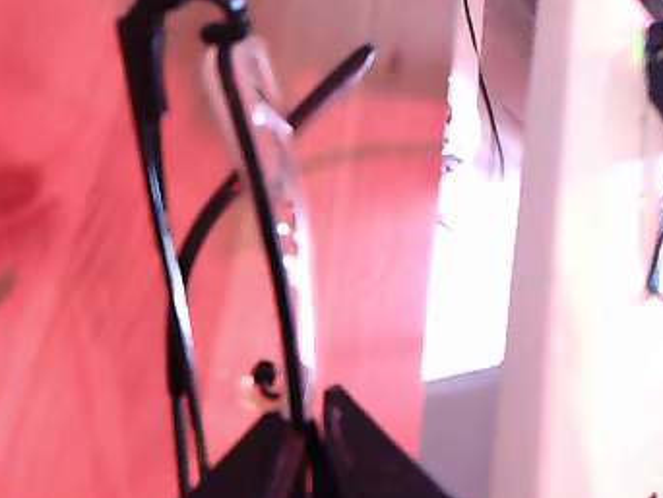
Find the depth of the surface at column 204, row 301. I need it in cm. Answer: 20.4
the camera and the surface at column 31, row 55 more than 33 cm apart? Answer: No.
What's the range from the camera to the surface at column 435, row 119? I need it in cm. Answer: 29.7
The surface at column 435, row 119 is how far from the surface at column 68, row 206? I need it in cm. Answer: 15.3
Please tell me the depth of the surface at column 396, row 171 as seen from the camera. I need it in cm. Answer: 27.4
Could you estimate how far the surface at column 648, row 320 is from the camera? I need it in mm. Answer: 394
